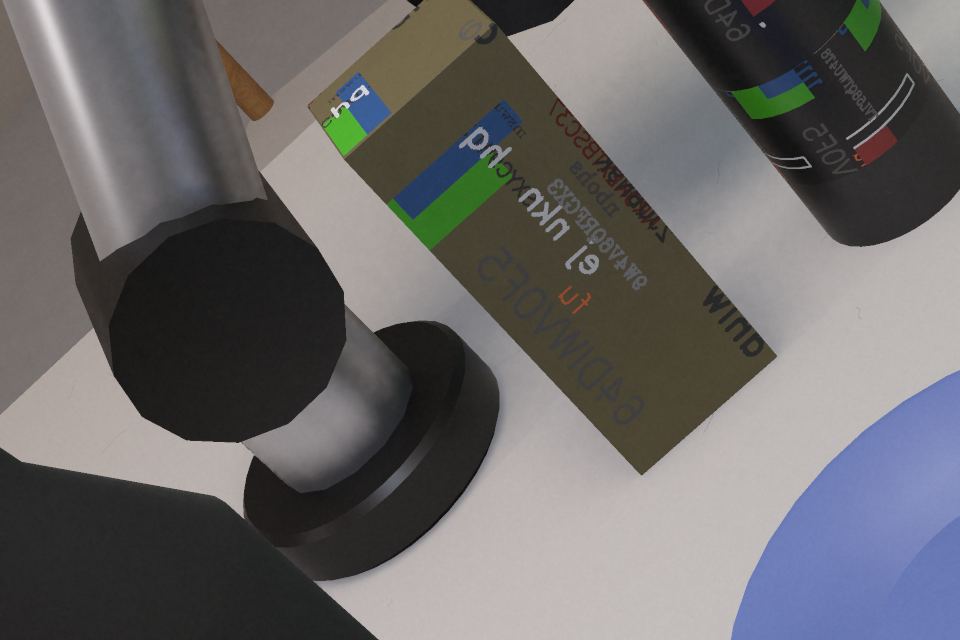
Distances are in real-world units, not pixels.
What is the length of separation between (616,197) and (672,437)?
0.115 metres

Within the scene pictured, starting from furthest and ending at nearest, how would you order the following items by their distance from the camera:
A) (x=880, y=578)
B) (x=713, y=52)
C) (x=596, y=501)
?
(x=596, y=501)
(x=713, y=52)
(x=880, y=578)

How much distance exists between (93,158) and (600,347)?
0.754 feet

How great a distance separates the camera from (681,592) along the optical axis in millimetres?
796

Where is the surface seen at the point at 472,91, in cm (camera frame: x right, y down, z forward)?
(-0.3, -8.7, 77.1)

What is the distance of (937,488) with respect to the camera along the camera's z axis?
73.1 centimetres

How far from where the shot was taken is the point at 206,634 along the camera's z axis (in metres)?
0.535

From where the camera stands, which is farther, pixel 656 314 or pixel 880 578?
pixel 656 314

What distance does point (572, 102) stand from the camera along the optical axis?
3.723ft

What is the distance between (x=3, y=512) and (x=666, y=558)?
1.155 ft

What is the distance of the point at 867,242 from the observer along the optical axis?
2.851 ft

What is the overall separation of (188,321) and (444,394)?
0.436 ft

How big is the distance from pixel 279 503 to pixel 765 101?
1.020 feet

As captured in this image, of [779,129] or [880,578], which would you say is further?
[779,129]

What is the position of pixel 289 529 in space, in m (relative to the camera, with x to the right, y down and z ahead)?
(-0.089, 0.098, 0.947)

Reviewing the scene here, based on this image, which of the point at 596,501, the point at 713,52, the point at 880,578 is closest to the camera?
the point at 880,578

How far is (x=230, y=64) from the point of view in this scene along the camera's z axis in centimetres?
189.4

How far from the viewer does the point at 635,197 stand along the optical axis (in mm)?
809

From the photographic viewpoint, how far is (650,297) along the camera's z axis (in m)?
0.829

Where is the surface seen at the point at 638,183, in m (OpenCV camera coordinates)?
(0.080, -0.069, 1.029)

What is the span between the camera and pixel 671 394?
851 mm

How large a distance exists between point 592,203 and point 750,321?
0.121 meters

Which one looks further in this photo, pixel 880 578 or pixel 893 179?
pixel 893 179
